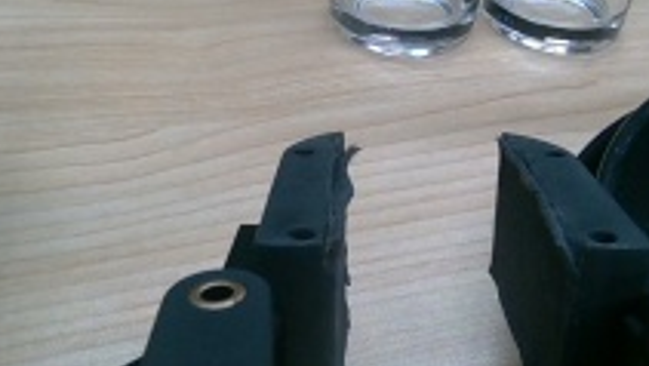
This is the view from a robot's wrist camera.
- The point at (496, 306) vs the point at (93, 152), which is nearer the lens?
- The point at (496, 306)
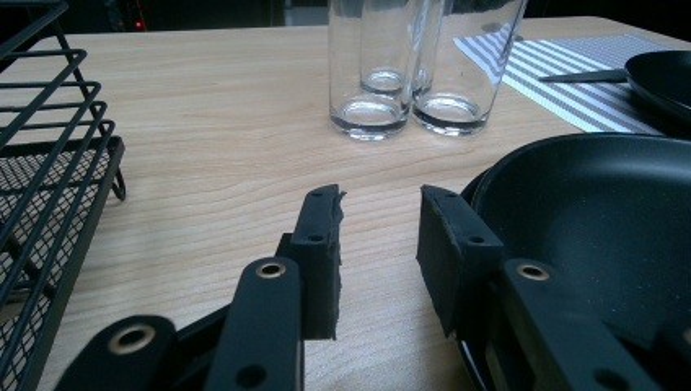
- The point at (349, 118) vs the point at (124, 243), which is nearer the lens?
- The point at (124, 243)
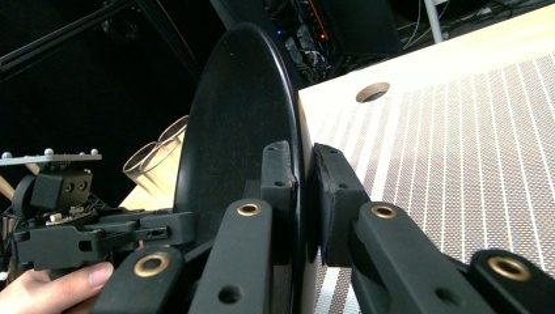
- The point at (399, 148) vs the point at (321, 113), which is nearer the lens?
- The point at (399, 148)
